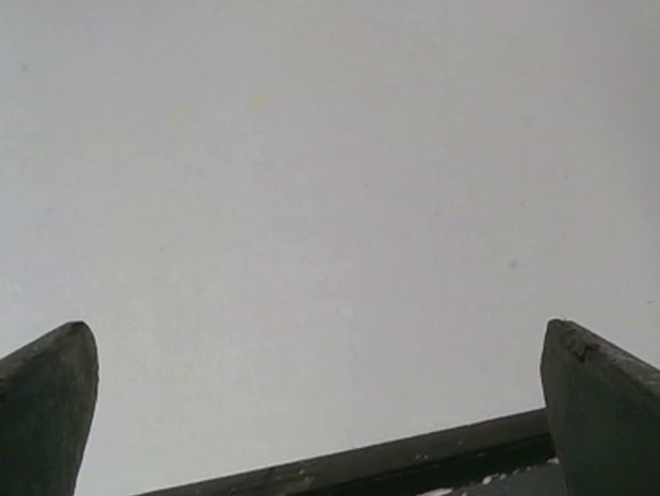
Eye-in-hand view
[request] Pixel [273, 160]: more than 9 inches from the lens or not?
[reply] yes
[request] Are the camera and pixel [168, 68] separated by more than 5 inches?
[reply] yes
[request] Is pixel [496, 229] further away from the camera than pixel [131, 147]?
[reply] yes
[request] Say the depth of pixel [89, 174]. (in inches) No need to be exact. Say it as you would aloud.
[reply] eleven inches
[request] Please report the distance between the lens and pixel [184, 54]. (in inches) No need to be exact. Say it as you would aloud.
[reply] eleven inches
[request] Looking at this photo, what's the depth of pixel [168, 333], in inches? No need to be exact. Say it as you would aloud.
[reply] twelve inches
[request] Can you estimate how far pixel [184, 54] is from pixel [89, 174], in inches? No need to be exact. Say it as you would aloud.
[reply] two inches
